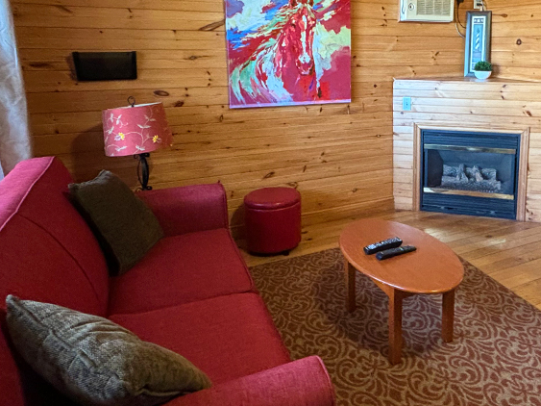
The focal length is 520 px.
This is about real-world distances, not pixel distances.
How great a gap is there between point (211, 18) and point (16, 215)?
86.4 inches

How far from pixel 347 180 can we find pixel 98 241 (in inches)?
91.0

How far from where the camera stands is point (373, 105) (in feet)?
13.7

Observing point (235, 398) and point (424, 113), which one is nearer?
point (235, 398)

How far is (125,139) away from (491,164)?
2.84 m

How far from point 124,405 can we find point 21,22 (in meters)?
2.79

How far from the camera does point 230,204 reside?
13.0 feet

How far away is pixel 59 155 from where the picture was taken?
349 cm

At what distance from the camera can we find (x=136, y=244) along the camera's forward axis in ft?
8.44

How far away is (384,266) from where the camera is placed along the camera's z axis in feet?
7.86

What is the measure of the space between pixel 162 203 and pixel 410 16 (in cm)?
252

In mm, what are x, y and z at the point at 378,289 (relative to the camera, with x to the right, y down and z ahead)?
(655, 520, 3084)

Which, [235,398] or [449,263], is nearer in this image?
[235,398]

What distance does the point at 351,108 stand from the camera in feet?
13.5

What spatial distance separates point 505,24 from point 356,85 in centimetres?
138

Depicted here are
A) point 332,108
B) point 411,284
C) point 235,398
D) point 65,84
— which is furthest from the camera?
point 332,108

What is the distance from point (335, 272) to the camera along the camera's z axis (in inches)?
131

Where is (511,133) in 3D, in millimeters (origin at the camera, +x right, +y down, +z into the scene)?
(1930, -558, 3889)

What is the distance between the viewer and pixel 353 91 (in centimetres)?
410

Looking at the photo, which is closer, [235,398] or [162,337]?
[235,398]

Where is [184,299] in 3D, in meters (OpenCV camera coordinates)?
(-0.33, 0.39, 2.19)

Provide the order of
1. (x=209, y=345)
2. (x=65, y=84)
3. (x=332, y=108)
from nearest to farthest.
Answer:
1. (x=209, y=345)
2. (x=65, y=84)
3. (x=332, y=108)

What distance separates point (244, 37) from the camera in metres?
3.66
